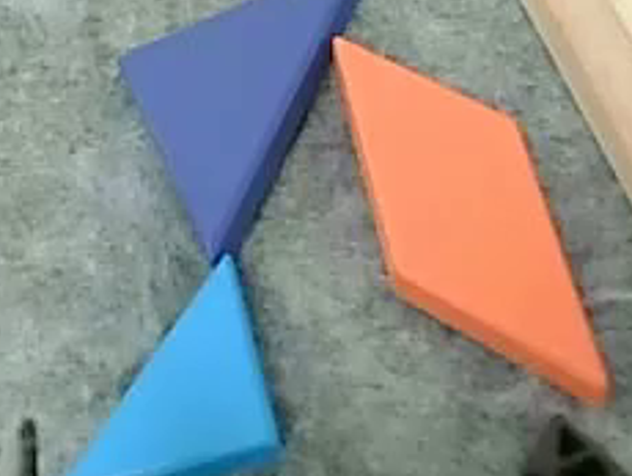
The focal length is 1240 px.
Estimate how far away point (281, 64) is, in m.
0.212
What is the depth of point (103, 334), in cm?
19.9
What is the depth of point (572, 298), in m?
0.184
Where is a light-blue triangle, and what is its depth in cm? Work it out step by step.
Location: (182, 403)
Edges: (134, 380), (254, 468)
Size in pixels = √((254 - 134)² + (468 - 380)²) = 149 px
Real size ≈ 2.2 cm
Distance = focal length · real size / size in pixels = 1240 · 2.2 / 149 = 18.3 cm
